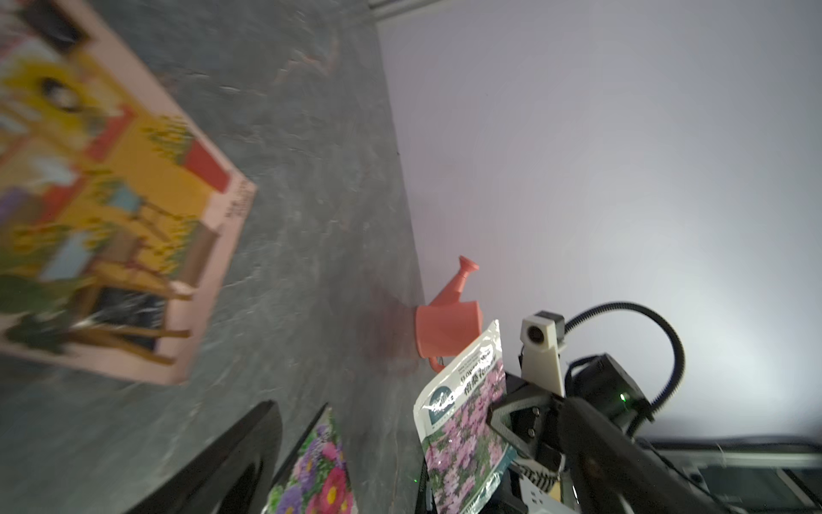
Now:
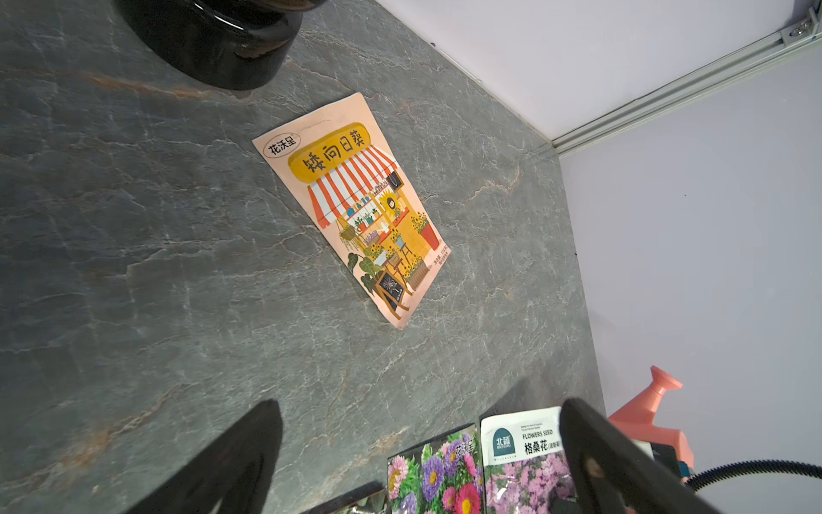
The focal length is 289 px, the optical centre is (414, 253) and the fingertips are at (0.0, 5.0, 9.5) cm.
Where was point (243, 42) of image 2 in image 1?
out of view
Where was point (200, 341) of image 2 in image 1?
out of view
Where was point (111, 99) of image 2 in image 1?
out of view
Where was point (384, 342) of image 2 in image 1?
[146, 420]
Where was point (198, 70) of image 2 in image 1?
out of view
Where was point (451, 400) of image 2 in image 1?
[295, 400]
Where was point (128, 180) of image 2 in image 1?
out of view
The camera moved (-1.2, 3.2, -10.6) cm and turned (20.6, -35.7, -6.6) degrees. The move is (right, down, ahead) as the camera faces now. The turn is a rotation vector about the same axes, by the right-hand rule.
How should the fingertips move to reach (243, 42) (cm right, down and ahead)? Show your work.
In image 1: out of view, so can't triangulate
Estimated depth ≈ 16.2 cm
Right of the camera ≈ -9.6 cm
Down from the camera ≈ -11.1 cm
From the fingertips = (right, down, depth) - fingertips = (-9.6, -11.1, 16.2) - (0.0, 5.0, 9.5) = (-9.6, -16.1, 6.7) cm
If I closed now, would that point be between the fingertips? no
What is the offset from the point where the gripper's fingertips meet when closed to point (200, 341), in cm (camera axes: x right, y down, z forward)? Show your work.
In image 1: out of view, so can't triangulate
Estimated depth ≈ 15.7 cm
Right of the camera ≈ -11.7 cm
Down from the camera ≈ 4.5 cm
From the fingertips = (right, down, depth) - fingertips = (-11.7, 4.5, 15.7) - (0.0, 5.0, 9.5) = (-11.7, -0.5, 6.2) cm
If I closed now, would that point be between the fingertips? no
